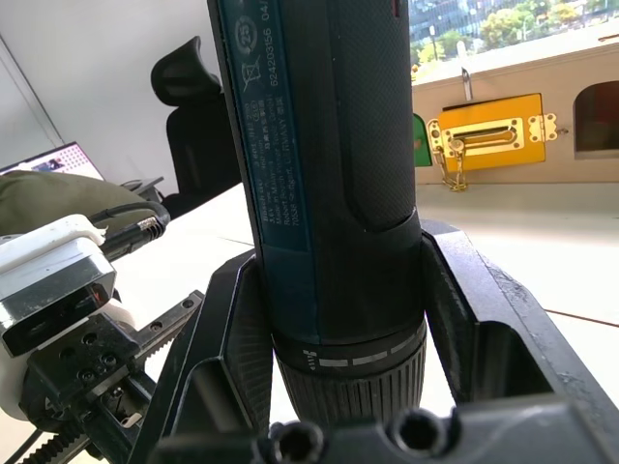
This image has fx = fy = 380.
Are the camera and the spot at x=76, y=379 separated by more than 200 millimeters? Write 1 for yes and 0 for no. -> 0
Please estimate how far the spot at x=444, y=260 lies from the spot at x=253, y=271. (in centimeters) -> 3.9 centimeters
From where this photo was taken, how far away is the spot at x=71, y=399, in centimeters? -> 14.6 centimeters
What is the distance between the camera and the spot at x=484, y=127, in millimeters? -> 378 millimeters
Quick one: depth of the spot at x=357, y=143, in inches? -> 2.5 inches
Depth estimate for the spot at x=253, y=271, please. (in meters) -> 0.082 meters
